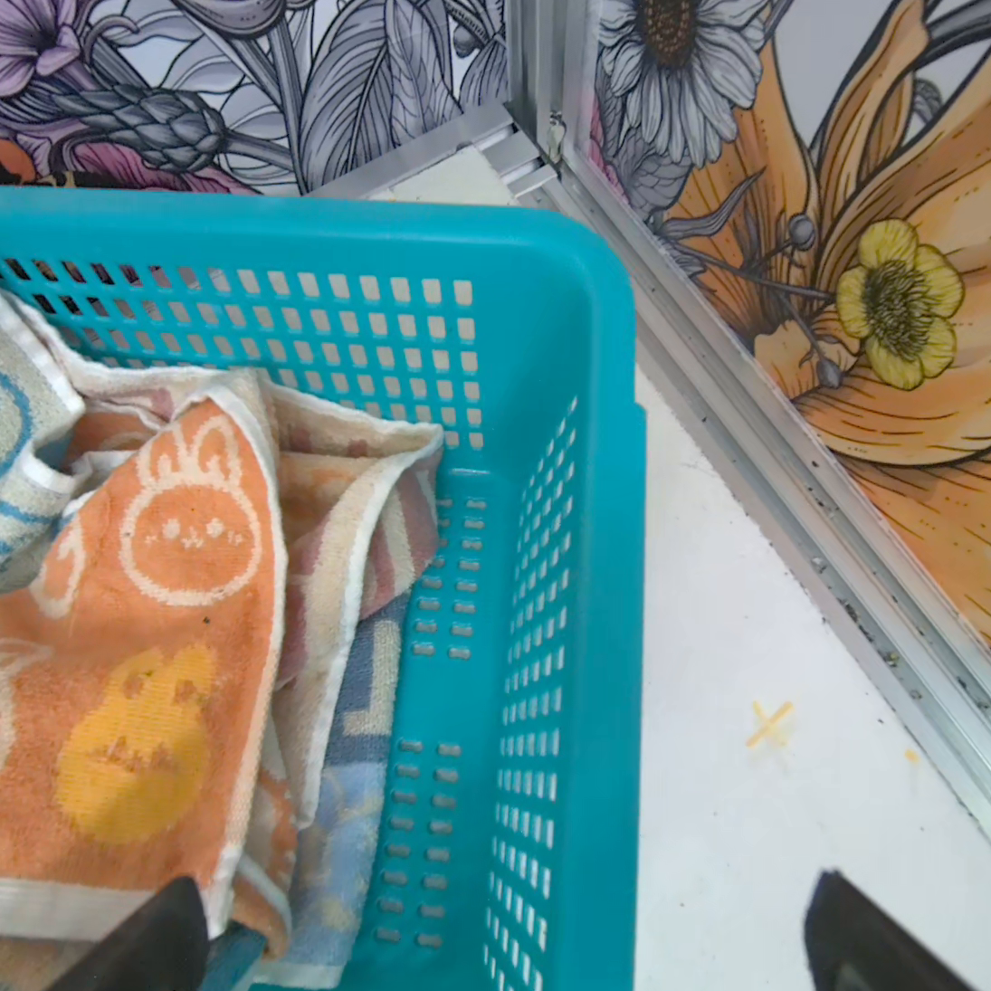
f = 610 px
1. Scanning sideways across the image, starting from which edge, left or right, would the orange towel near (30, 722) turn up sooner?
left
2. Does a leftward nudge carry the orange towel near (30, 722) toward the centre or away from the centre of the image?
away from the centre
